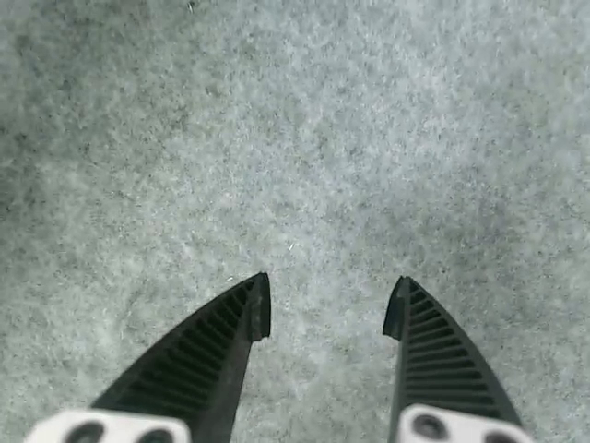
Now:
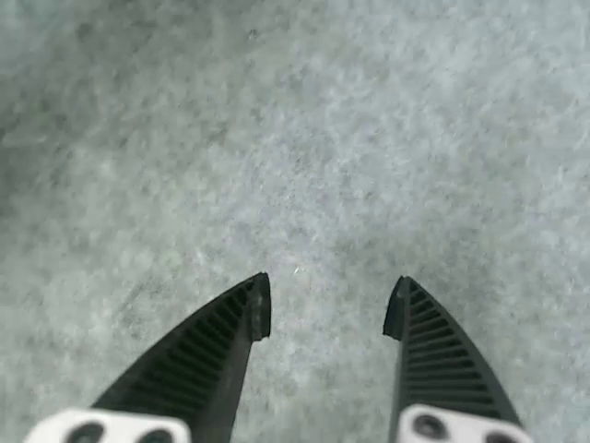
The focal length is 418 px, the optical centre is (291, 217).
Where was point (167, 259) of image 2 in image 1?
[157, 260]
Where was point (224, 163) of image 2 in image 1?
[192, 150]
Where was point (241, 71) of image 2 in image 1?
[189, 48]
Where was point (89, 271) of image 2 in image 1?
[83, 285]
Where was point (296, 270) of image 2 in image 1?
[290, 247]
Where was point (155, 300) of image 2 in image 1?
[154, 303]
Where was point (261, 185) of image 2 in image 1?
[236, 165]
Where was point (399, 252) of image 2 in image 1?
[402, 207]
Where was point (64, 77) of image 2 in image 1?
[14, 96]
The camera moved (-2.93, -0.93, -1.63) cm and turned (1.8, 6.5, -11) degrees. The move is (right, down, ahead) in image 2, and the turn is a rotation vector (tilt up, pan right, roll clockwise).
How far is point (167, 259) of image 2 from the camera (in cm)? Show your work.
In image 1: (157, 260)
Lens distortion: small
With the camera's turn undone = (157, 260) rotated by (-1.8, -6.5, 11) degrees = (95, 243)
Parallax in x = 95 - 167 = -72 px
Pixels from centre = 95 - 291 = -196 px
Depth = (focal length × move right - pixels from centre × move ahead) / parallax = (418 × (-2.93) - (-196) × (-1.63)) / (-72) = (-1224.74 - 319.48) / (-72) = -1544.22 / (-72) = 21.4 cm
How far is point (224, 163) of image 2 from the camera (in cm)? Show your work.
In image 1: (192, 150)
Lens distortion: small
With the camera's turn undone = (192, 150) rotated by (-1.8, -6.5, 11) degrees = (155, 139)
Parallax in x = 155 - 224 = -69 px
Pixels from centre = 155 - 291 = -136 px
Depth = (focal length × move right - pixels from centre × move ahead) / parallax = (418 × (-2.93) - (-136) × (-1.63)) / (-69) = (-1224.74 - 221.68) / (-69) = -1446.42 / (-69) = 21.0 cm
